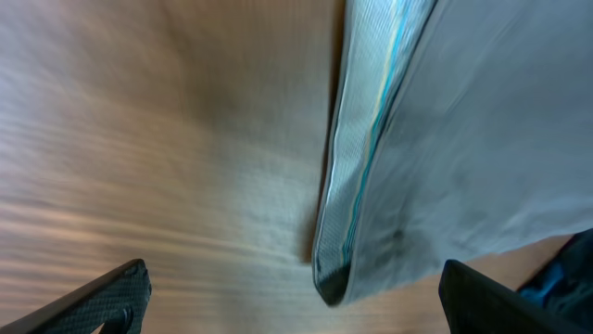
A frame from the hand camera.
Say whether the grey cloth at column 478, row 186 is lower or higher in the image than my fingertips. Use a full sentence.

The grey cloth at column 478, row 186 is higher in the image.

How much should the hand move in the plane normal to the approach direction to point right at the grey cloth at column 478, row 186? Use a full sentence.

To line the gripper up with the grey cloth at column 478, row 186 in its own frame, it should move 139 millimetres to the right and 42 millimetres down.

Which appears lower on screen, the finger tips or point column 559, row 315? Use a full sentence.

Point column 559, row 315 is lower in the frame.

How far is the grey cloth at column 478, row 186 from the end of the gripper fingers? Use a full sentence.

The gap between the jaw tips and the grey cloth at column 478, row 186 is about 194 millimetres.

